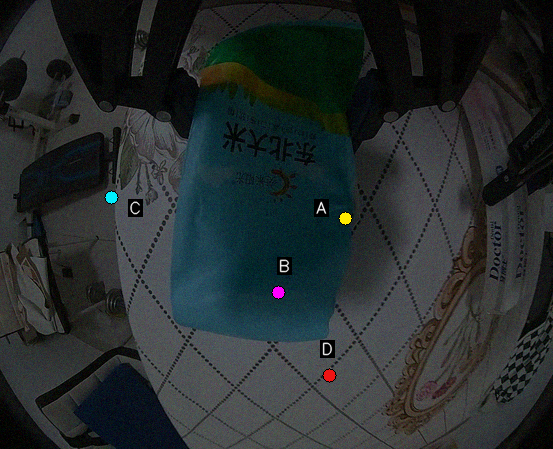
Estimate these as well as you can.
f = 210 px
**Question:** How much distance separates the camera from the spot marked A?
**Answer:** 83 millimeters.

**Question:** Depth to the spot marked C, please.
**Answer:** 835 millimeters.

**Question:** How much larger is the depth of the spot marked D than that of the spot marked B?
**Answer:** 38 millimeters.

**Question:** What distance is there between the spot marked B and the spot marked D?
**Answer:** 101 millimeters.

